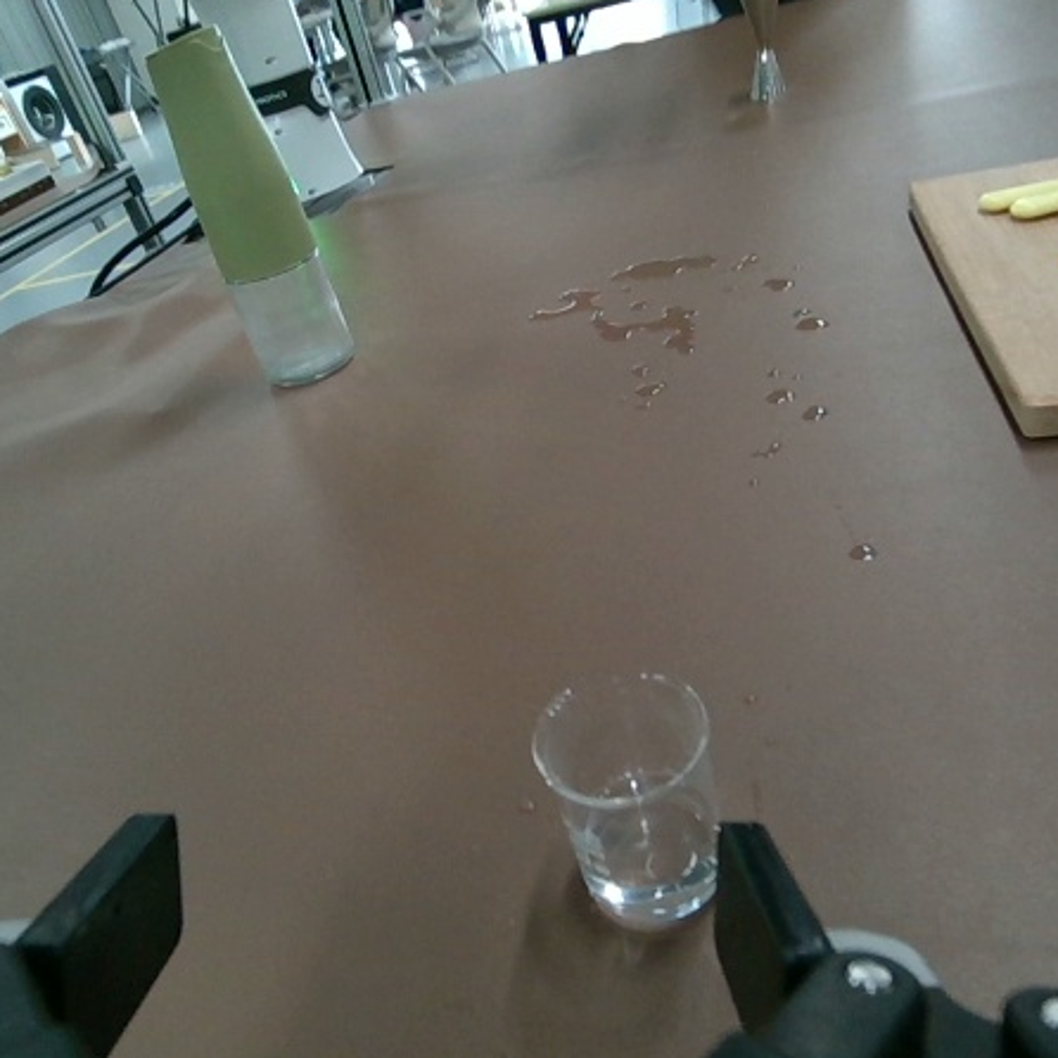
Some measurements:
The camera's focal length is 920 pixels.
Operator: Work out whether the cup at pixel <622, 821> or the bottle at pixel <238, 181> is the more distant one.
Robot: the bottle
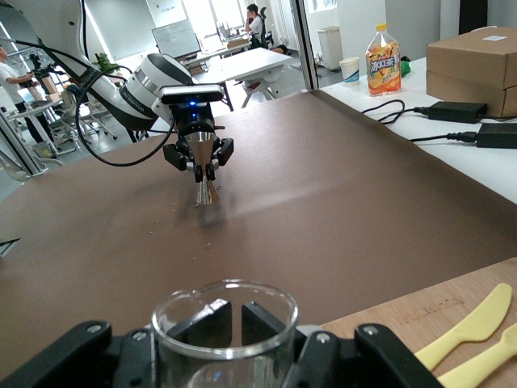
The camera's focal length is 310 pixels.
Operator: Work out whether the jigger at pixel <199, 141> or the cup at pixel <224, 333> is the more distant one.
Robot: the jigger
